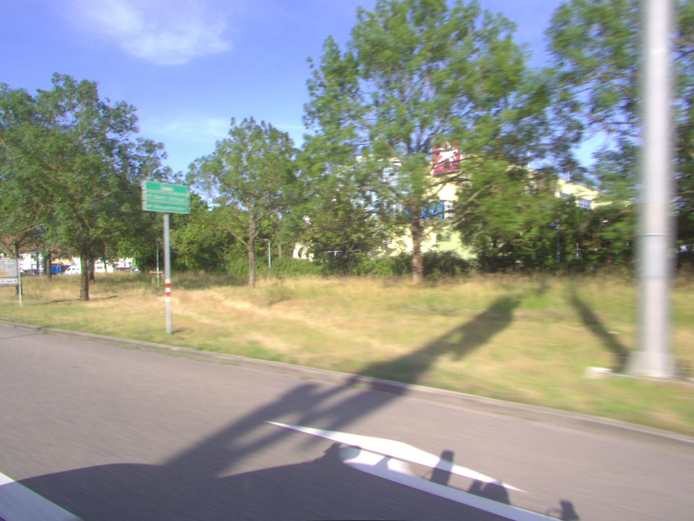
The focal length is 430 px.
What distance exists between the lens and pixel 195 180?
21.3 metres

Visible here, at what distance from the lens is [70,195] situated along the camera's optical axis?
17.8m

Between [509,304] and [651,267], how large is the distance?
5879 millimetres

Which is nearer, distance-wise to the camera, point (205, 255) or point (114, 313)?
point (114, 313)

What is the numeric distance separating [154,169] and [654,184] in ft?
62.8

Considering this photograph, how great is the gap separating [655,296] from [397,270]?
25200 mm

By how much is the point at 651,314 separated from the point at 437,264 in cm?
2292

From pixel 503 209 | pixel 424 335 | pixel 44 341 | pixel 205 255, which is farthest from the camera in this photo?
pixel 205 255

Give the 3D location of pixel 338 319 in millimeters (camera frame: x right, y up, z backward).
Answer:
(-231, -1481, -11125)

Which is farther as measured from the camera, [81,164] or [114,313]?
[81,164]

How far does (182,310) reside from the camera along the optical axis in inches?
585

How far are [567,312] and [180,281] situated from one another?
91.4 ft

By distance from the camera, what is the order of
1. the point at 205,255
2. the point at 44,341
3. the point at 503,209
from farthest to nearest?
the point at 205,255
the point at 503,209
the point at 44,341

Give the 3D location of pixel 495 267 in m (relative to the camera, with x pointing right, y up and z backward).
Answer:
(9.30, -0.42, -26.46)

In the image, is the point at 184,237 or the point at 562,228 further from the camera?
the point at 184,237

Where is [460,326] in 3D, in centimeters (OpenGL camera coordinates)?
(257, -144, -954)

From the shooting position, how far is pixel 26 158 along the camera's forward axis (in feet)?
55.0

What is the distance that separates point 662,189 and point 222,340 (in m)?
7.84

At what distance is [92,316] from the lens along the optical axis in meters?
13.2

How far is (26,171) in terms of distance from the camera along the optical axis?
1573cm

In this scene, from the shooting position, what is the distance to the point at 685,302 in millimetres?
8583

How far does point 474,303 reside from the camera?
39.2 ft

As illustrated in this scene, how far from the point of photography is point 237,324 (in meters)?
11.1
